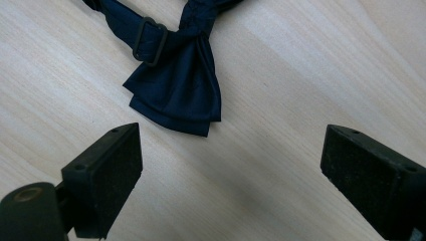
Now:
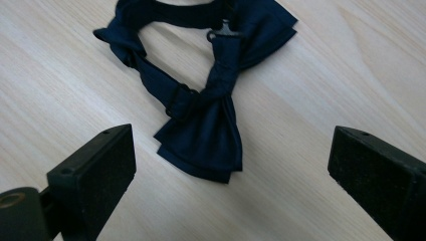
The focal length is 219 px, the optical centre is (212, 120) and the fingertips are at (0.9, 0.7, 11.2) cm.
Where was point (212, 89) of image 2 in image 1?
[185, 28]
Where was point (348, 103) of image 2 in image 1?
[339, 49]
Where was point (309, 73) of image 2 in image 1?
[297, 15]
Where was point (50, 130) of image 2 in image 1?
[11, 83]
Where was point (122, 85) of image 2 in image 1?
[87, 32]
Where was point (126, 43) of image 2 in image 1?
out of view
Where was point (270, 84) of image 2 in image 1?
[253, 28]
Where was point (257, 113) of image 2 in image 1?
[239, 61]
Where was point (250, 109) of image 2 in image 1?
[231, 57]
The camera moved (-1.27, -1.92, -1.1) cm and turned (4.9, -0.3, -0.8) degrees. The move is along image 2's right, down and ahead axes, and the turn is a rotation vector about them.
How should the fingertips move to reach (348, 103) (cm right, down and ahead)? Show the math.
Match in image 1: (339, 49)
Lens distortion: small
Corrected for the turn = (339, 49) rotated by (-4.9, 0.3, 0.8) degrees = (338, 71)
Shift in y = 71 - 103 = -32 px
Pixels from centre = 71 - 120 = -49 px
Depth = (focal length * move down - pixels from centre * move ahead) / shift = (219 * (-1.92) - (-49) * (-1.1)) / (-32) = (-420.48 - 53.9) / (-32) = -474.38 / (-32) = 14.8 cm
Right of the camera = (x - centre x) * depth / focal length = (348 - 212) * 14.8 / 219 = 9.2 cm
Down from the camera = (y - centre y) * depth / focal length = (103 - 120) * 14.8 / 219 = -1.1 cm
From the fingertips = (right, down, depth) - fingertips = (9.2, -1.1, 14.8) - (0.9, 0.7, 11.2) = (8.3, -1.8, 3.6) cm
Would closing now pinch that exact spot? no
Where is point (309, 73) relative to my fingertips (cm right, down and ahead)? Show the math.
Match in image 1: (297, 15)
Lens distortion: small
Corrected for the turn = (297, 15) rotated by (-4.9, 0.3, 0.8) degrees = (297, 38)
Shift in y = 38 - 73 = -35 px
Pixels from centre = 38 - 120 = -82 px
Depth = (focal length * move down - pixels from centre * move ahead) / shift = (219 * (-1.92) - (-82) * (-1.1)) / (-35) = (-420.48 - 90.2) / (-35) = -510.68 / (-35) = 14.6 cm
Right of the camera = (x - centre x) * depth / focal length = (309 - 212) * 14.6 / 219 = 6.5 cm
Down from the camera = (y - centre y) * depth / focal length = (73 - 120) * 14.6 / 219 = -3.1 cm
From the fingertips = (right, down, depth) - fingertips = (6.5, -3.1, 14.6) - (0.9, 0.7, 11.2) = (5.6, -3.8, 3.4) cm
Would closing now pinch that exact spot? no
